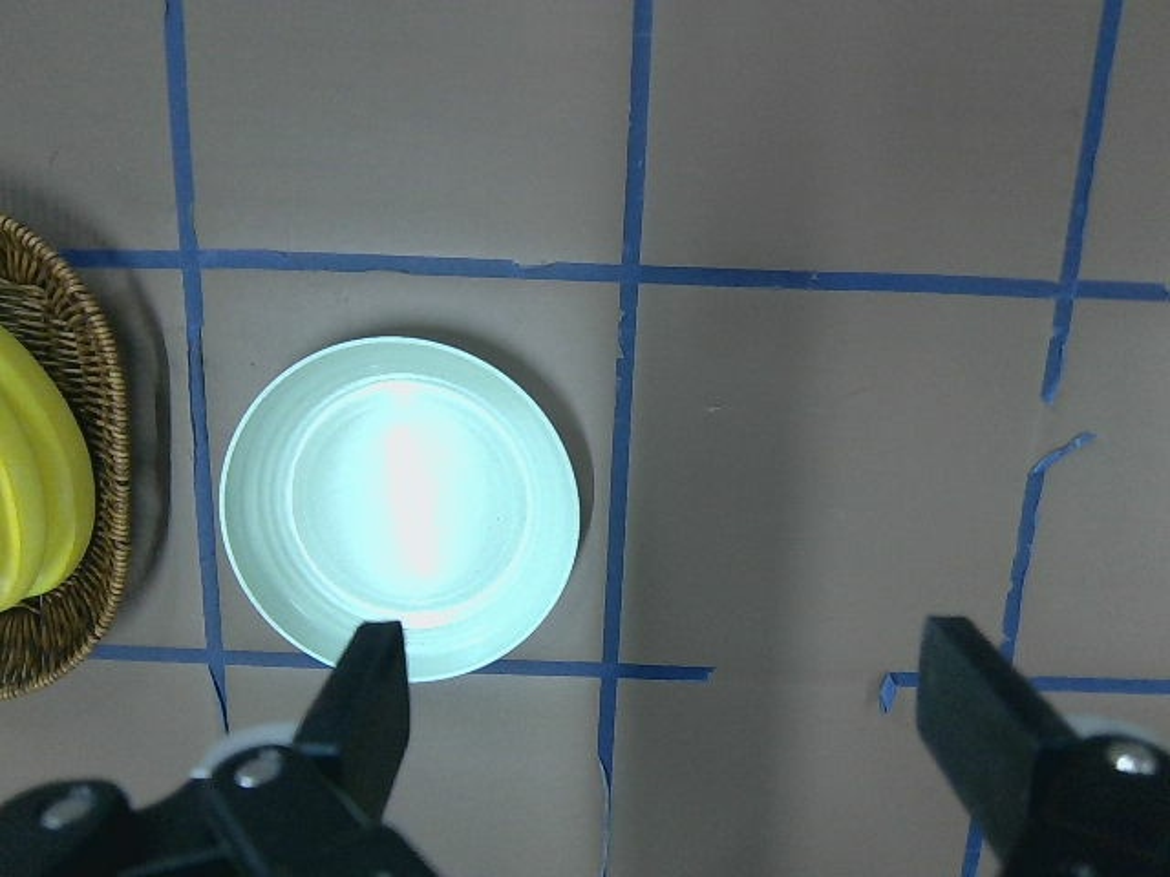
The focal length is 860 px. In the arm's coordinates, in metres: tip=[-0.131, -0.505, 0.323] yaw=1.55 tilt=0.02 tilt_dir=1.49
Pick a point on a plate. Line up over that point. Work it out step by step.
Plate: at (399, 485)
Where the gripper would land: (621, 383)
Error right in the image ~ -0.126 m
Error up in the image ~ -0.056 m
Image right, in the arm's axes = (cos(yaw), sin(yaw)) = (cos(1.55), sin(1.55)) = (0.021, 1.000)
Image up, in the arm's axes = (-sin(yaw), cos(yaw)) = (-1.000, 0.021)
Move = error right * image right + error up * image up = -0.126 * (0.021, 1.000) + (-0.056) * (-1.000, 0.021) = (0.053, -0.127) m
New position = tip + move = (-0.131, -0.505) + (0.053, -0.127) = (-0.078, -0.632) m
Distance to move = sqrt(0.053**2 + (-0.127)**2) = 0.138 m
Lined up before the move (within 0.02 m)? 0.138 >= 0.02, so no
